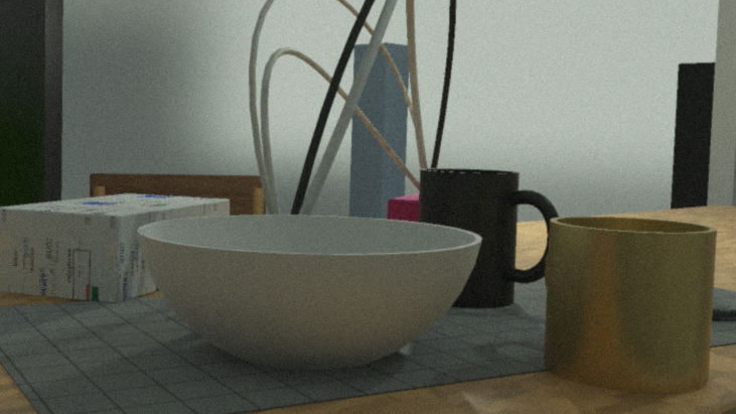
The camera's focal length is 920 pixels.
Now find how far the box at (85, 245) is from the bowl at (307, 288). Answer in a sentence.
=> The distance is about 26.0 cm.
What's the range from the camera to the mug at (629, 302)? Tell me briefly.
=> About 43.5 cm from the camera.
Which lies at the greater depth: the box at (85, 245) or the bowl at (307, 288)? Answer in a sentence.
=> It would be the box.
